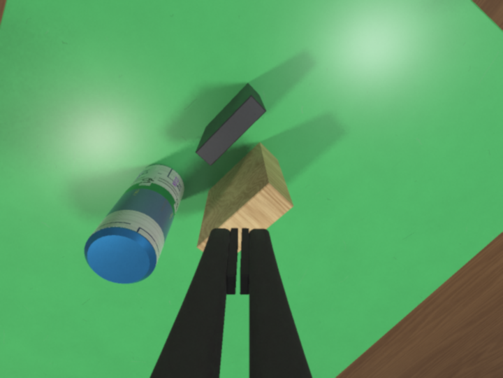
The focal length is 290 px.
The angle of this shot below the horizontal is 64°.
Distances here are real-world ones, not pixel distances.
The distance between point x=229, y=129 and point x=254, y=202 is 6.0 cm.
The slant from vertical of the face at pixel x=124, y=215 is 0°.
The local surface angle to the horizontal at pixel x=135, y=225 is 90°.
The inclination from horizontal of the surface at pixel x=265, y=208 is 0°.
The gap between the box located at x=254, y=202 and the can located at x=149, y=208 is 2.8 cm.
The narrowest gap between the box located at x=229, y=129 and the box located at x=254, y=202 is 3.6 cm.
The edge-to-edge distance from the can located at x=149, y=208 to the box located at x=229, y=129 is 6.0 cm.
